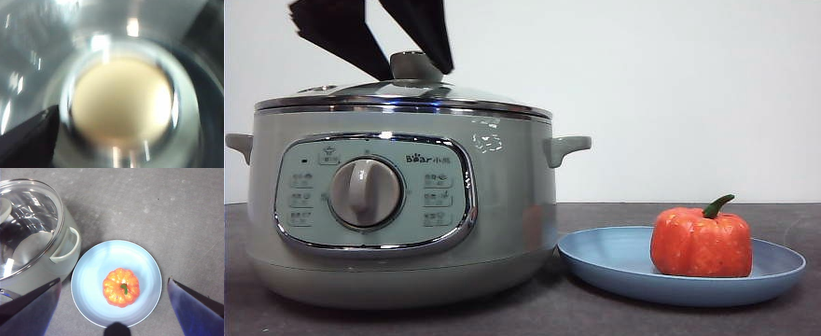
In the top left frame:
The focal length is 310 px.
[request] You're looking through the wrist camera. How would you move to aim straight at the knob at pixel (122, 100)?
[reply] 0.7 centimeters left / 1.5 centimeters up
